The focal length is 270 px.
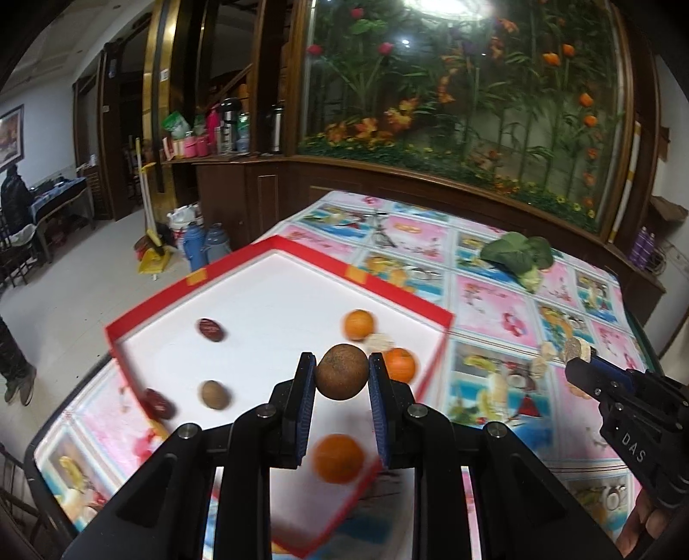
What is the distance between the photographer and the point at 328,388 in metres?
0.11

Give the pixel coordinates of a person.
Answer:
(15, 194)

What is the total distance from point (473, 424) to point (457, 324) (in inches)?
5.07

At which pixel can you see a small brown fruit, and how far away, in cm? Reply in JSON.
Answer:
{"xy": [213, 393], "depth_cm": 16.6}

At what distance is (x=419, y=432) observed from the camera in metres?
0.07

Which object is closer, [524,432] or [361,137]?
[524,432]

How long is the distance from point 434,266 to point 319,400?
11.03 inches

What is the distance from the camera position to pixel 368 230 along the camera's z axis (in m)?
0.47

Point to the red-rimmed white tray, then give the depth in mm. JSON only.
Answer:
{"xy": [276, 297], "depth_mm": 287}

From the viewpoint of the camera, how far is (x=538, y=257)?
0.37m

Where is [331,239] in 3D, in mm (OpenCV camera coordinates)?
(-17, -85, 427)

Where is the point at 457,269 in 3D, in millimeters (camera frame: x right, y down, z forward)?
(182, -34, 390)

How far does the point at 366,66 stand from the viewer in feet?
3.04

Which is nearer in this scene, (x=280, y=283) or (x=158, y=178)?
(x=280, y=283)

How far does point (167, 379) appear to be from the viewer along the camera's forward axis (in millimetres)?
183

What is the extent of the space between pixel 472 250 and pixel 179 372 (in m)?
0.48

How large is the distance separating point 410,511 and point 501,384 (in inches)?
6.08

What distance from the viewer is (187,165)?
1.53 meters

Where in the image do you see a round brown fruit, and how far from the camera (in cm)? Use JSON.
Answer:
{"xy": [342, 371], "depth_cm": 10.6}

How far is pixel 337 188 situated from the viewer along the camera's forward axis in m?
1.27

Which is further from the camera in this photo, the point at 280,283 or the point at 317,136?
the point at 317,136
